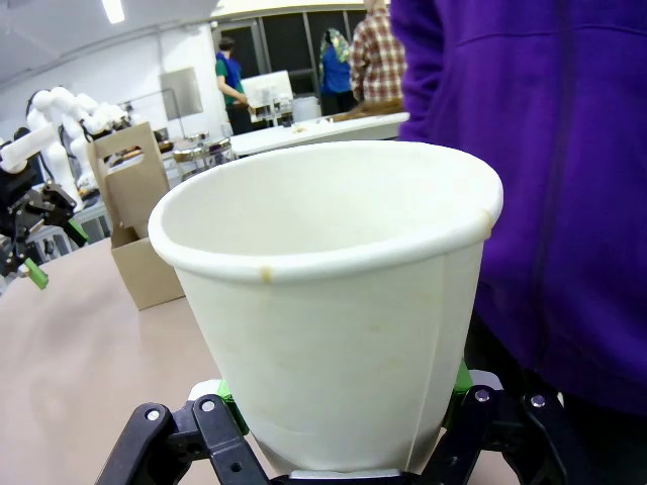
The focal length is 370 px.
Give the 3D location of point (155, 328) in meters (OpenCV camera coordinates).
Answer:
(-0.198, 0.092, 0.398)

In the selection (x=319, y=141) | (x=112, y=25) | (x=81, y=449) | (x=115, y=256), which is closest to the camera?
(x=81, y=449)

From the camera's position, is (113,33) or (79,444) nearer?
(79,444)

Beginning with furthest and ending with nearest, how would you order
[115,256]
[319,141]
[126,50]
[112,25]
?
[126,50] → [112,25] → [319,141] → [115,256]

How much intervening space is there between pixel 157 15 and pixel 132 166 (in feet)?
18.972

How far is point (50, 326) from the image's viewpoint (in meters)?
0.432

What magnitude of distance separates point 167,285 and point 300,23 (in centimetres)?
703.3

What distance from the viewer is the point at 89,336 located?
39.8cm

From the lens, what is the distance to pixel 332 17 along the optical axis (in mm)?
6203

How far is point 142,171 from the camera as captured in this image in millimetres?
459

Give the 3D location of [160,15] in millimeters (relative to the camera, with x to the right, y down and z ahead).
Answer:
(-2525, -3650, 4495)

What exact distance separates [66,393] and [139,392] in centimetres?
10.1

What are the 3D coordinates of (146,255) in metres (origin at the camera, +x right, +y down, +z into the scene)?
(-0.217, 0.005, 0.417)

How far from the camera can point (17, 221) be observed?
33.2cm

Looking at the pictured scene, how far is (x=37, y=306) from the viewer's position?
0.498 m

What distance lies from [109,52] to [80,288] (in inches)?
249.50

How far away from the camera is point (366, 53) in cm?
211.1

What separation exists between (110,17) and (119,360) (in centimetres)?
509.9

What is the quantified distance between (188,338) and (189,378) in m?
0.065

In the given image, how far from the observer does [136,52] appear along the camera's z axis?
5043 mm

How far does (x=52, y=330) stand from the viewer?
0.422m

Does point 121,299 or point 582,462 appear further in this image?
point 121,299

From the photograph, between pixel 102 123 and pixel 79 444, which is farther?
pixel 102 123
